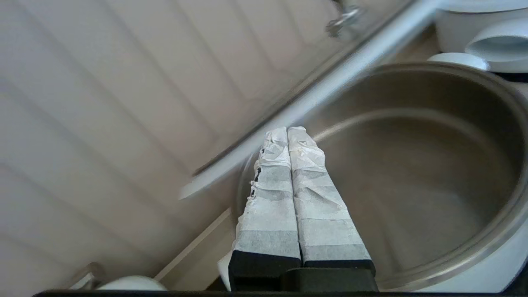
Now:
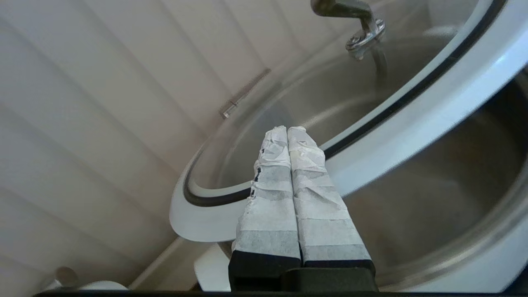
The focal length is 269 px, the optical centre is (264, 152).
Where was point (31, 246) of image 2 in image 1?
[64, 243]
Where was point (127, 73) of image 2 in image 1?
[154, 84]
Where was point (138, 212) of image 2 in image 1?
[159, 212]
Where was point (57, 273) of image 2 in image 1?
[90, 267]
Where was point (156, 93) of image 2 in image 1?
[179, 102]
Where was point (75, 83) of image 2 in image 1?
[108, 94]
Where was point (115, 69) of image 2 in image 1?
[144, 80]
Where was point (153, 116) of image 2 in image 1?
[176, 123]
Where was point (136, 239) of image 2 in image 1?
[156, 237]
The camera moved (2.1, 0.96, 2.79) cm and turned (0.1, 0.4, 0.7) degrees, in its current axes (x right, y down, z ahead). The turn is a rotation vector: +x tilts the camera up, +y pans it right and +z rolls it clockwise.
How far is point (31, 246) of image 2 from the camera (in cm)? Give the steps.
Same point in image 1: (64, 243)
Lens distortion: small
With the camera's turn undone = (64, 243) rotated by (-0.1, -0.4, -0.7) degrees = (62, 246)
Disparity in x = 62 - 31 = 31 px
Pixels from centre = 62 - 264 = -202 px
Depth = (focal length * move right - pixels from centre * move ahead) / disparity = (269 * 2.1 - (-202) * 2.79) / 31 = (564.9 - (-563.58)) / 31 = 1128.48 / 31 = 36.4 cm
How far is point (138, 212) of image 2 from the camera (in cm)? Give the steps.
Same point in image 1: (159, 212)
Lens distortion: small
With the camera's turn undone = (159, 212) rotated by (-0.1, -0.4, -0.7) degrees = (158, 214)
Disparity in x = 158 - 138 = 20 px
Pixels from centre = 158 - 264 = -106 px
Depth = (focal length * move right - pixels from centre * move ahead) / disparity = (269 * 2.1 - (-106) * 2.79) / 20 = (564.9 - (-295.74)) / 20 = 860.64 / 20 = 43.0 cm
